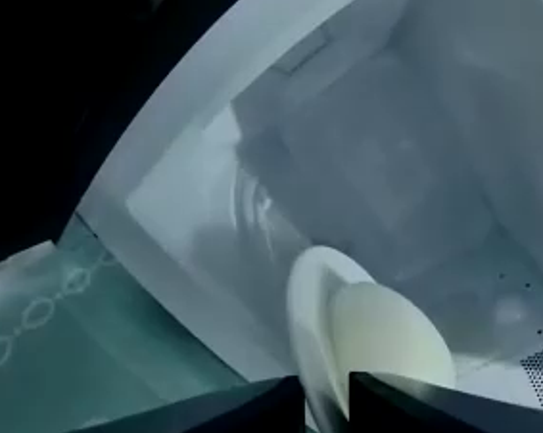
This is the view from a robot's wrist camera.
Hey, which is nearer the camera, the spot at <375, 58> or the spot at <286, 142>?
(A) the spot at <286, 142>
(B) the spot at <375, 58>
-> B
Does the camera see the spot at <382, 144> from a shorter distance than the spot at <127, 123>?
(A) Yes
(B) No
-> B
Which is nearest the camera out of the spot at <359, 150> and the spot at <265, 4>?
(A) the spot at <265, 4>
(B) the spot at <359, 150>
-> A
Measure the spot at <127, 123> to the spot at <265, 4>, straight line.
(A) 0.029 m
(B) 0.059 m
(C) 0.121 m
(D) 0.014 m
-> B
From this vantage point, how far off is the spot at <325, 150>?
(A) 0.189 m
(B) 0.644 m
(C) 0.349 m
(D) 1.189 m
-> C
